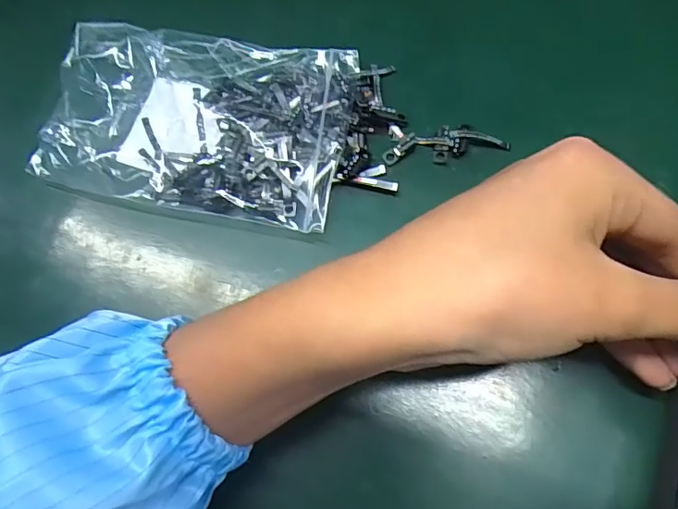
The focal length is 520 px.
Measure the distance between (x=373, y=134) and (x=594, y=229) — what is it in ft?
0.371

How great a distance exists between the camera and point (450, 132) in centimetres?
23.6

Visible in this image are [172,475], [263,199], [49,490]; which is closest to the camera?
[49,490]

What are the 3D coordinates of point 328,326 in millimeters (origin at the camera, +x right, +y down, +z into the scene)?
(-3, 20, 145)

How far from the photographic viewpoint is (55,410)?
0.140 m

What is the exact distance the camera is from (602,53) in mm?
255

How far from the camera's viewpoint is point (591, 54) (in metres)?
0.254

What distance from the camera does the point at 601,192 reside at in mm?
159

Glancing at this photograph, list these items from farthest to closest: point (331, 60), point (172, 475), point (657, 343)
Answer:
point (331, 60) > point (657, 343) > point (172, 475)

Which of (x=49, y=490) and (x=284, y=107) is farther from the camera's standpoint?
(x=284, y=107)

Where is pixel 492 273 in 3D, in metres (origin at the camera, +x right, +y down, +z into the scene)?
(0.042, 0.005, 0.142)

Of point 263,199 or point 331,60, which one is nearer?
point 263,199

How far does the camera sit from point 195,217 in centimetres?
23.6

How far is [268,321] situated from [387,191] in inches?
4.06

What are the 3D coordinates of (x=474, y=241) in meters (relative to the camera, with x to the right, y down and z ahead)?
(0.038, -0.004, 0.145)

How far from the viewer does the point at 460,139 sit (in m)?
0.235

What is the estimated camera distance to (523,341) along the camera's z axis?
0.496 feet

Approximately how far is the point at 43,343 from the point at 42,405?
0.82 inches

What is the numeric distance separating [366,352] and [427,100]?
0.147 m

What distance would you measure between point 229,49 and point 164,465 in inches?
7.24

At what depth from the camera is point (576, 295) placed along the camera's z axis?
0.148 meters

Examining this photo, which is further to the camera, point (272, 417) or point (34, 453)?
point (272, 417)

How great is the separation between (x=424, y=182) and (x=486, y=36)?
0.283ft
